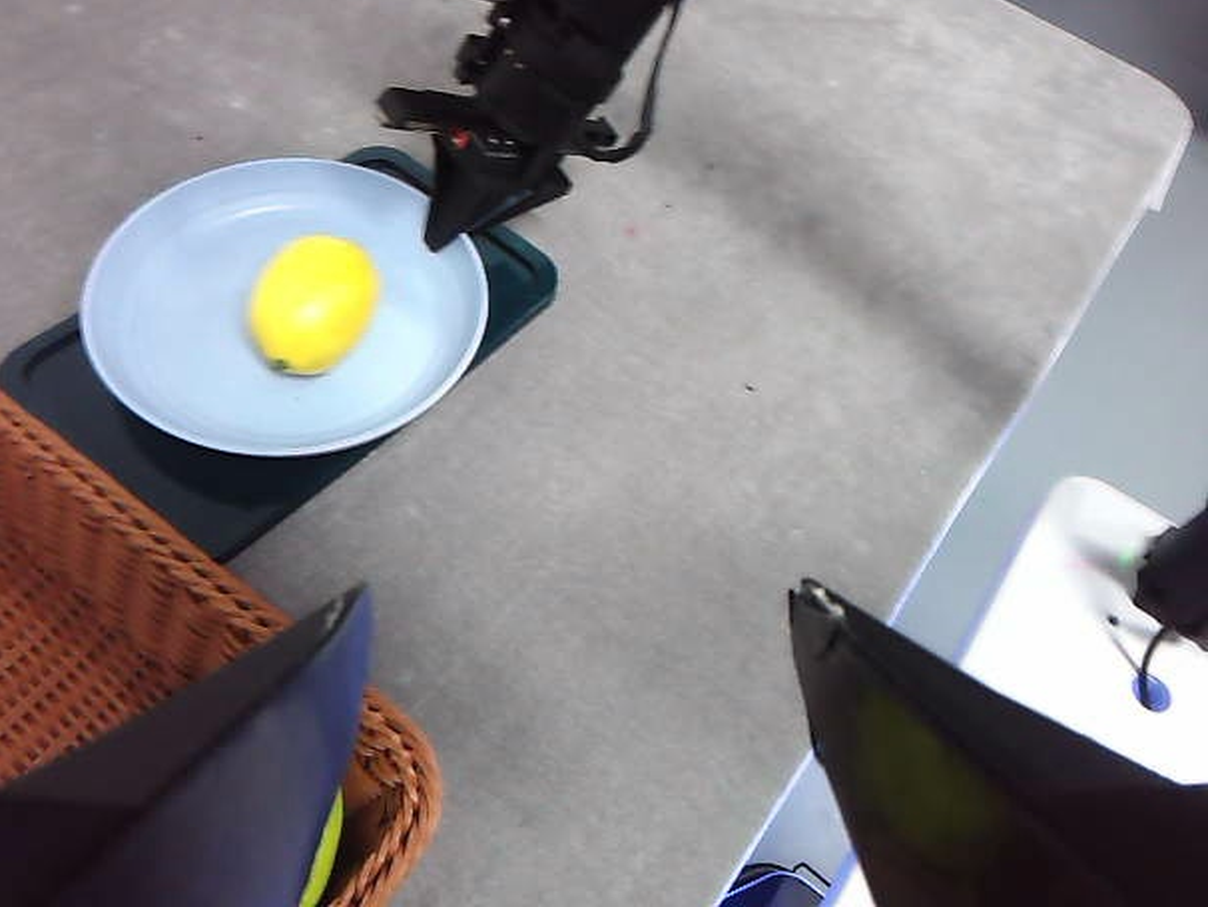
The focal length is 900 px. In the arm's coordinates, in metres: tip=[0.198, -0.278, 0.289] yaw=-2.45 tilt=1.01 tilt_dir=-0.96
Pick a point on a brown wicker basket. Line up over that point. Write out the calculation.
Brown wicker basket: at (52, 589)
Where the gripper would land: below the image
Gap right in the image: about -0.200 m
Gap up in the image: about 0.123 m
Image right, in the arm's axes = (cos(yaw), sin(yaw)) = (cos(-2.45), sin(-2.45)) = (-0.770, -0.638)
Image up, in the arm's axes = (-sin(yaw), cos(yaw)) = (0.638, -0.770)
Move = gap right * image right + gap up * image up = -0.200 * (-0.770, -0.638) + 0.123 * (0.638, -0.770) = (0.232, 0.033) m
Goal = tip + move = (0.198, -0.278) + (0.232, 0.033) = (0.430, -0.245) m
Length of the move = sqrt(0.232^2 + 0.033^2) = 0.234 m
Lined up already (within 0.02 m)? 0.234 >= 0.02, so no
